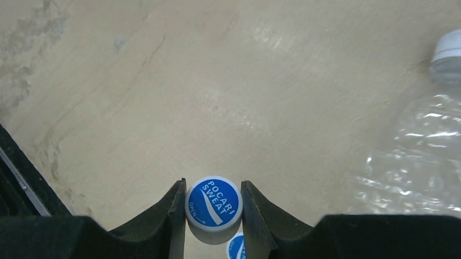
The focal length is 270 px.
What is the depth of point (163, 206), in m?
0.100
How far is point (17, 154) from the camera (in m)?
0.339
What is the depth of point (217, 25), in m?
0.271
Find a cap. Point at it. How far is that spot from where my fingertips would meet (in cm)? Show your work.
Where the fingertips would meet: at (214, 190), depth ≈ 14.6 cm
Cap: at (213, 198), depth ≈ 11.6 cm
Forward = object depth − fingertip depth = 11.6 − 14.6 = -3.0 cm
Right of the fingertips ≈ 0.0 cm
Down from the fingertips ≈ -0.4 cm
Total distance = √(forward² + right² + down²) = √((-3.0)² + 0.0² + (-0.4)²) = 3.0 cm
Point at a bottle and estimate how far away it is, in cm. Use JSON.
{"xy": [417, 178], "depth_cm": 19.0}
